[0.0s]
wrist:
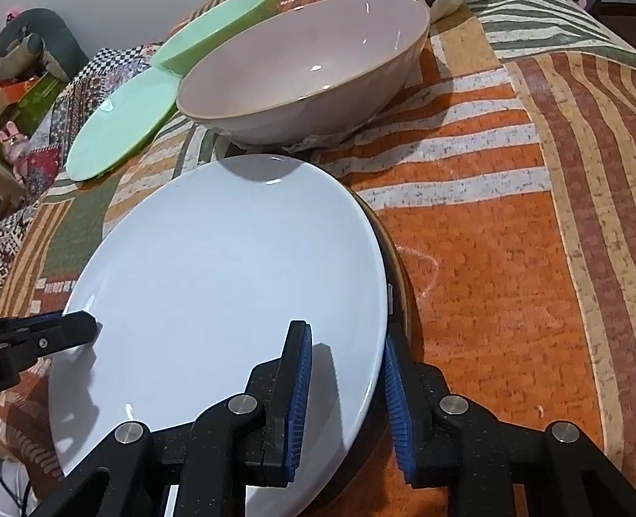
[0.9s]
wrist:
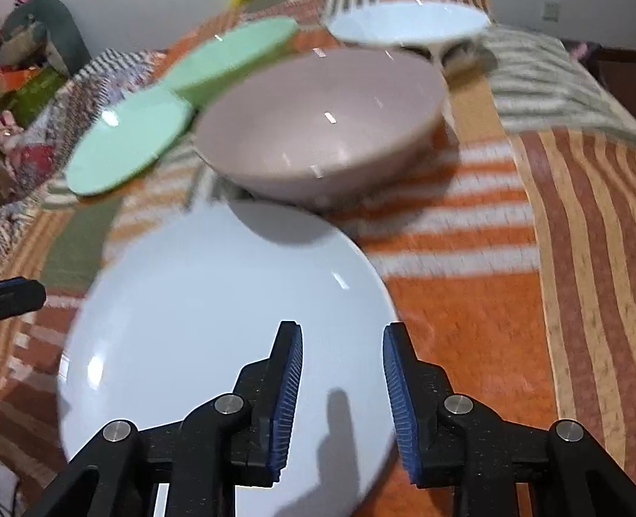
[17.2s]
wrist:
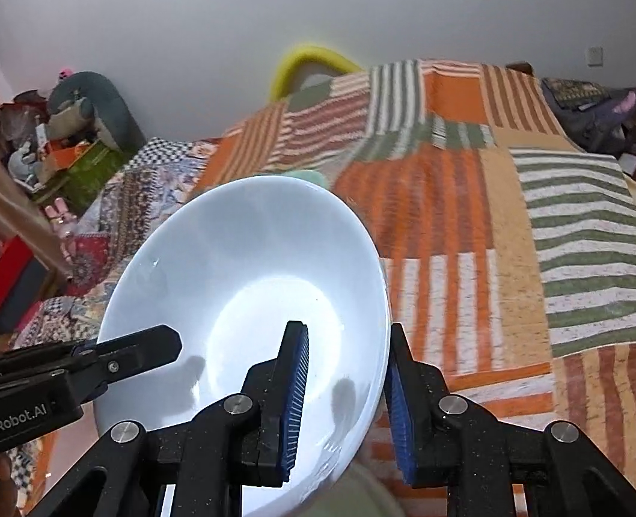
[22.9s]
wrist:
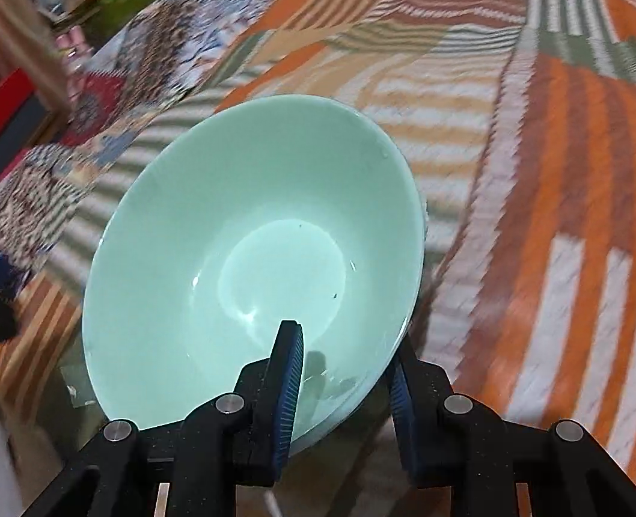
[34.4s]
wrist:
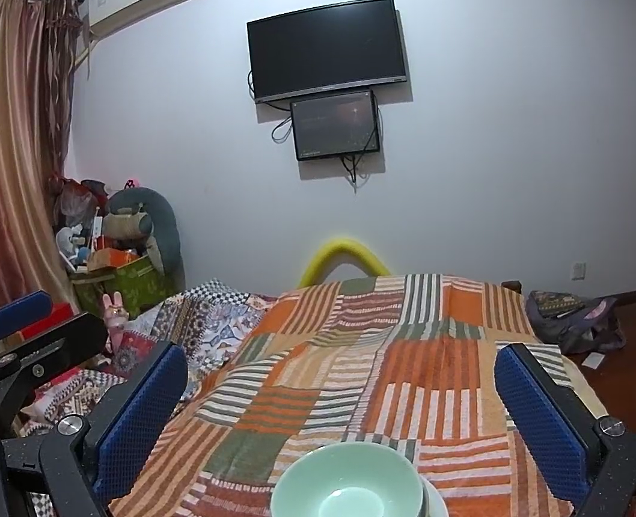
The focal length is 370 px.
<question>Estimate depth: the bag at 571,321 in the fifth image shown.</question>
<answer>1333 mm.</answer>
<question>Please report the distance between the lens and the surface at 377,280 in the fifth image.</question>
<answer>1087 mm.</answer>
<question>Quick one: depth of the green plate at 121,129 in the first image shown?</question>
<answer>373 mm.</answer>
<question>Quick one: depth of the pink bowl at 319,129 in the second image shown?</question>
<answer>260 mm.</answer>
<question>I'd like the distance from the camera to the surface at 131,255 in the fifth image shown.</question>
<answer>1763 mm.</answer>
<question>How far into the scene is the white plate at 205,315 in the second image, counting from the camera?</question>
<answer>198 mm.</answer>
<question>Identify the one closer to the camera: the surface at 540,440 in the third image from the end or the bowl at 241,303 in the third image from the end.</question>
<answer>The surface at 540,440 in the third image from the end.</answer>
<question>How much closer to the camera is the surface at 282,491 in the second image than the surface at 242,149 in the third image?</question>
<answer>636 mm.</answer>
